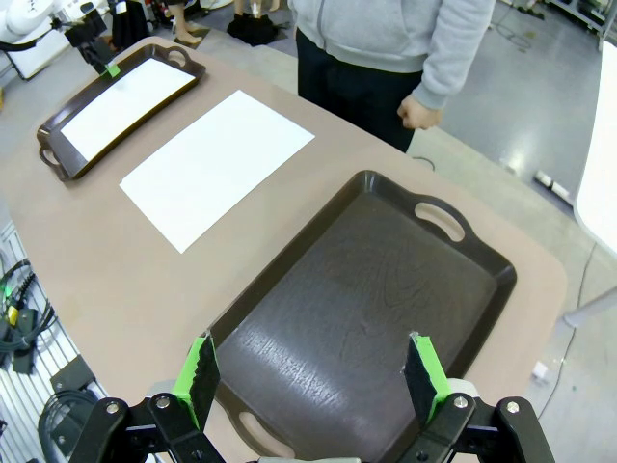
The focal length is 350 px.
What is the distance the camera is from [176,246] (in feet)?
1.669

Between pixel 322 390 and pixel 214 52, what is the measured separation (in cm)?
255.5

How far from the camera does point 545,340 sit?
16.53 inches

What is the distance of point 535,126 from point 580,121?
56.0 centimetres

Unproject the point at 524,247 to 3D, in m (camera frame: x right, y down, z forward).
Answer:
(0.343, 0.010, 0.487)

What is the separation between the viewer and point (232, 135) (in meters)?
0.606

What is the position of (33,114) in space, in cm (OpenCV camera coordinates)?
(-236.7, -107.8, 213.9)

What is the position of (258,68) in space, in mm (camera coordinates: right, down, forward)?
(-350, -1157, 2124)

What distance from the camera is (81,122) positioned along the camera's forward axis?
65.7 centimetres

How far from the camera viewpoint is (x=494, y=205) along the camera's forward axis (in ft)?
5.211

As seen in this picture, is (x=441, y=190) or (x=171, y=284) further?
(x=441, y=190)

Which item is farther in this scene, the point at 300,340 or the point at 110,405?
the point at 300,340

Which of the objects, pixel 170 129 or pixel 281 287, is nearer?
pixel 281 287

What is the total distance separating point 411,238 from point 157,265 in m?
0.381

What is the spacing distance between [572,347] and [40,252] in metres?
1.927

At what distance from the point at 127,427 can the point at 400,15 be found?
675 millimetres

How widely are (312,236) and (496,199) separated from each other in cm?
147.9

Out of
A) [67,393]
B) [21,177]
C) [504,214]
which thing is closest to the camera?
[67,393]

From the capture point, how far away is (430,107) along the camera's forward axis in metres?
0.662

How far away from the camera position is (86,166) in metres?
0.572

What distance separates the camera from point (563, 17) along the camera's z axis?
2762mm

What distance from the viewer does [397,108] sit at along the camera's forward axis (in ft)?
2.527

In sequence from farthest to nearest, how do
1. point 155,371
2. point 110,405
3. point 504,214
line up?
point 504,214 > point 155,371 > point 110,405
